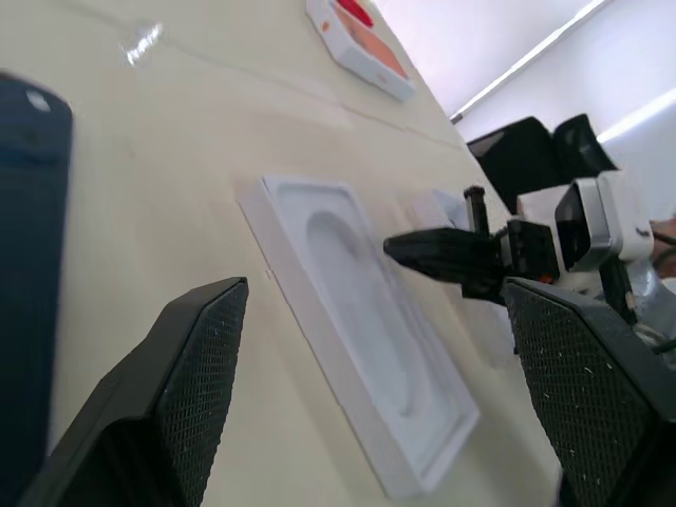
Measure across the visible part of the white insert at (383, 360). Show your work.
True size ≈ 18.3 cm
Endpoints: (287, 178), (444, 473)
Size in the image = √((444 - 287)² + (473 - 178)²) = 334 px
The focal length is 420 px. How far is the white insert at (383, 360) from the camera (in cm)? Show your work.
Depth = focal length × true size / size in the image = 420 × 18.3 / 334 = 23.0 cm
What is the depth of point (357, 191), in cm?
34.9
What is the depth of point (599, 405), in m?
0.066
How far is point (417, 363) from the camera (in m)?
0.275
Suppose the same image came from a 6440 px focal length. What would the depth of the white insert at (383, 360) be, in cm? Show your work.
Depth = focal length × true size / size in the image = 6440 × 18.3 / 334 = 352.9 cm
